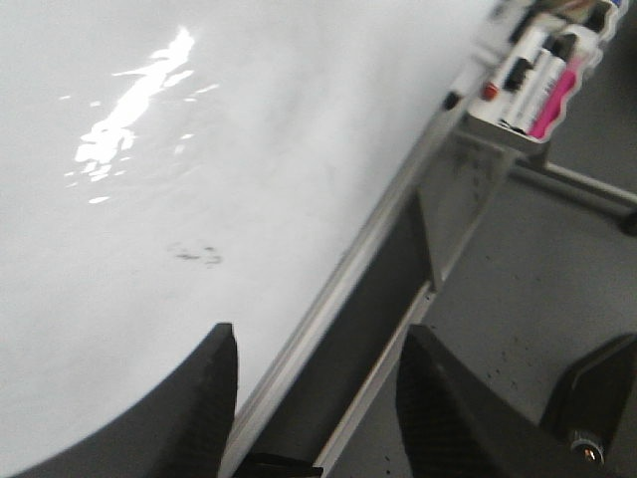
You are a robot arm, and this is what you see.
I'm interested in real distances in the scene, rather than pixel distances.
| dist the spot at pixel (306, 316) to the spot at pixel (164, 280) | 9 centimeters. |
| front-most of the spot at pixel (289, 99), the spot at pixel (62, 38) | The spot at pixel (62, 38). |
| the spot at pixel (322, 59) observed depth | 29 centimeters. |
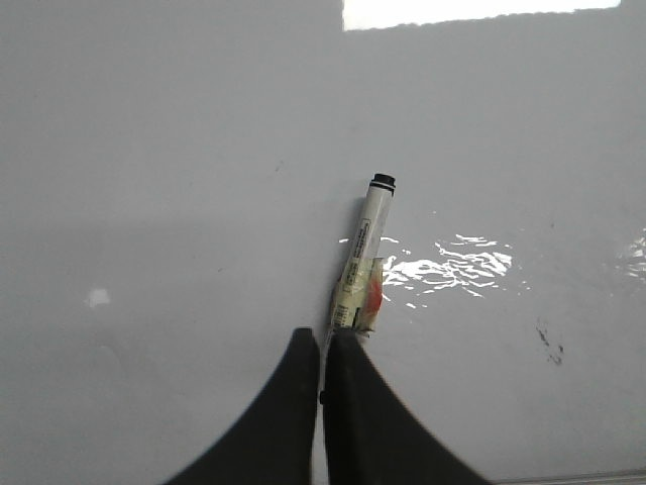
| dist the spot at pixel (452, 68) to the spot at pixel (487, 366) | 19 centimeters. |
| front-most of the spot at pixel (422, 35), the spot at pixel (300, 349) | The spot at pixel (300, 349). |
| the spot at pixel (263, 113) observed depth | 31 centimeters. |
